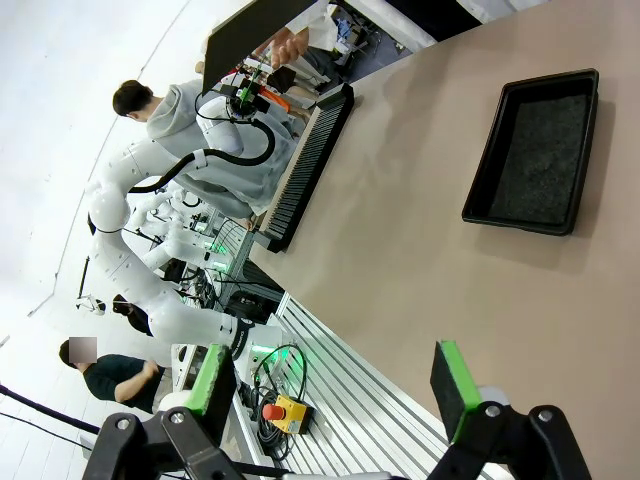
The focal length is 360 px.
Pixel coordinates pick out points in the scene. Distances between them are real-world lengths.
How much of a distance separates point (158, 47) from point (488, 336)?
539.9cm

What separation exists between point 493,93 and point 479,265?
256 mm

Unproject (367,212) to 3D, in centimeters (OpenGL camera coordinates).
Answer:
(8.0, 6.2, -62.1)

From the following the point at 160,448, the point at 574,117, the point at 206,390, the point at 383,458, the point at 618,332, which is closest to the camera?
the point at 160,448

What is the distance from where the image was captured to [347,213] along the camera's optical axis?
68.3 cm

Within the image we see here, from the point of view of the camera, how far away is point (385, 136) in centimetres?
66.9

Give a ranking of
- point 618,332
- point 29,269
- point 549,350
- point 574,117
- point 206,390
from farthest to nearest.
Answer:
point 29,269, point 574,117, point 549,350, point 618,332, point 206,390

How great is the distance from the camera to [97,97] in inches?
157.17

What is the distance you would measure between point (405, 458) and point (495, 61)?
64.6cm

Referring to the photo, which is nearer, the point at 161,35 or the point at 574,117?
the point at 574,117

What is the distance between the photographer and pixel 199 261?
2072mm

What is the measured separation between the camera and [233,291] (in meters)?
2.048

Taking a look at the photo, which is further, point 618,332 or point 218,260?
point 218,260

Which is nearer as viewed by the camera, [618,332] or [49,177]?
[618,332]

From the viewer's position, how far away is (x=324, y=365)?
2.715 feet

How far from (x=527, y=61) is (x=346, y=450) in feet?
2.443

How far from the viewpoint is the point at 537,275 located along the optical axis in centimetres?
29.5

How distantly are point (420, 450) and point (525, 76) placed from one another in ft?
1.884

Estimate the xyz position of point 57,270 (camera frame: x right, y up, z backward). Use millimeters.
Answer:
(-3941, -339, -4345)

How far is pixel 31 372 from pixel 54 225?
2.346 metres

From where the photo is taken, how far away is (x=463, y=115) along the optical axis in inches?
18.84

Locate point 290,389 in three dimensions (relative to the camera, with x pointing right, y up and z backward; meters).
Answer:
(-0.082, -0.377, -0.903)

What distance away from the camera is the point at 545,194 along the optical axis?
0.303 meters
